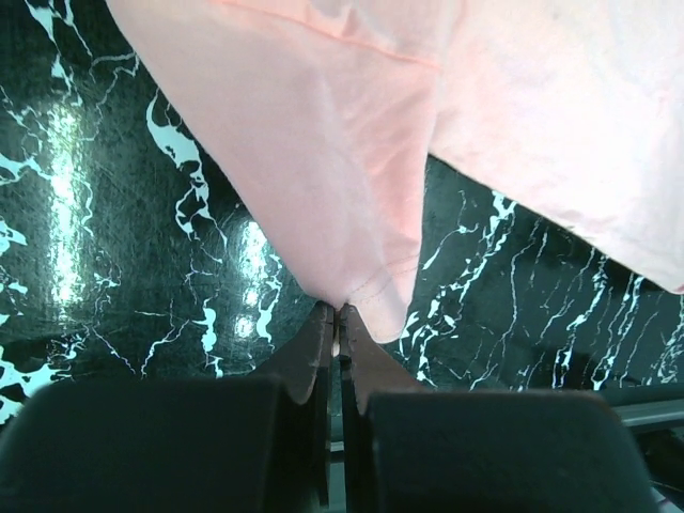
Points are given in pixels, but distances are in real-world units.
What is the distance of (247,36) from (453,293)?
0.21 m

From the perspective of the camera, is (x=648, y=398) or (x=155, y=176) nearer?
(x=155, y=176)

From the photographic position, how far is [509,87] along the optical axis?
26.3 centimetres

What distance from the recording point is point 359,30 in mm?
212

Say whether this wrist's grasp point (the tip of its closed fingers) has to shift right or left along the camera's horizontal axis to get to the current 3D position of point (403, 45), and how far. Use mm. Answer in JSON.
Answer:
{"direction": "right", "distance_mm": 34}

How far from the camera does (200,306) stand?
0.794 ft

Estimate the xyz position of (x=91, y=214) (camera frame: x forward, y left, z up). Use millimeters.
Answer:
(206, 126, 23)

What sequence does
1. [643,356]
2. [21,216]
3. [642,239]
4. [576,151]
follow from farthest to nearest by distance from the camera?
[643,356], [642,239], [576,151], [21,216]

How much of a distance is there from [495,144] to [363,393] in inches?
9.67

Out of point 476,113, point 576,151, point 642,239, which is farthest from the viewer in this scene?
point 642,239

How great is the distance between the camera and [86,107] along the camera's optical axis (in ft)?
0.63

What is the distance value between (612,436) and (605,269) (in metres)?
0.39

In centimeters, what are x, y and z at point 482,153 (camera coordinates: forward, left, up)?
(27.4, -9.2, 7.1)

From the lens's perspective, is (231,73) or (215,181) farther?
(215,181)

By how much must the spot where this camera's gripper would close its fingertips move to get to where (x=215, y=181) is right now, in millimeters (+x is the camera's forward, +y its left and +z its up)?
(74, 67, 62)

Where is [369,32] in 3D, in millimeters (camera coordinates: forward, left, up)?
(214, -13, 118)

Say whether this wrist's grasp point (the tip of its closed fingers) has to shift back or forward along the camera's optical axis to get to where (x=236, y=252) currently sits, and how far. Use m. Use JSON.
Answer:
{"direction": "forward", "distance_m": 0.090}

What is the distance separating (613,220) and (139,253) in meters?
0.35

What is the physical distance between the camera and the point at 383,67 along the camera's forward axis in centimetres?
22.1

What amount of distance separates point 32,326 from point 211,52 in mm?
165

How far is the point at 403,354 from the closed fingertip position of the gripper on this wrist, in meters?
0.17

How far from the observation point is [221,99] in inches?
7.91

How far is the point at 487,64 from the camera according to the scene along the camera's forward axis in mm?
252

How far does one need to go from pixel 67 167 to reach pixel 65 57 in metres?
0.05

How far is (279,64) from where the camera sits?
0.659 ft

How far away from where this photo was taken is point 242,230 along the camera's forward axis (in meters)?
0.24

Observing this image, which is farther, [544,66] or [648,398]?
[648,398]
